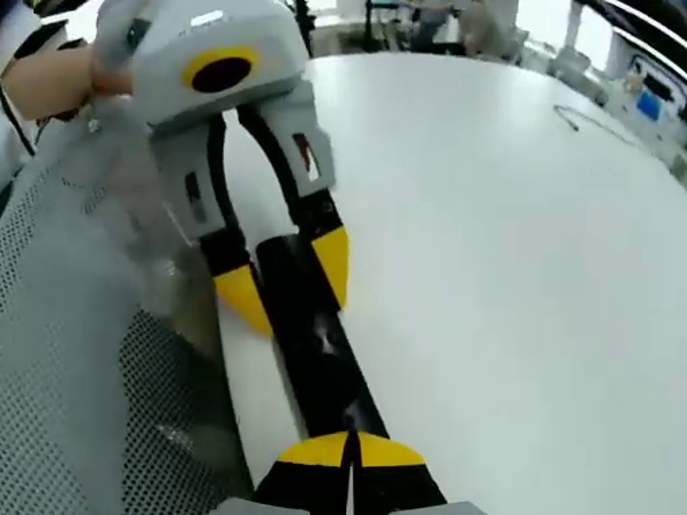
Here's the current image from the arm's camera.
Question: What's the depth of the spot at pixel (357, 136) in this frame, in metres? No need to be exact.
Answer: 0.31 metres

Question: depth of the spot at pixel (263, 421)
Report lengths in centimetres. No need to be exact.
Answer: 14 centimetres

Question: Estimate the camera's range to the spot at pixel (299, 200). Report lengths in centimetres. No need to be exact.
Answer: 14 centimetres

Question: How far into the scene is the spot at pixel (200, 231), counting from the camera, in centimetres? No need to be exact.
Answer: 13 centimetres

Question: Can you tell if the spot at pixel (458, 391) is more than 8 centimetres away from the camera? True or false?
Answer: True

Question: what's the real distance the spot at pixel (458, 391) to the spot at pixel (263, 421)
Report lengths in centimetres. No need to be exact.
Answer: 11 centimetres

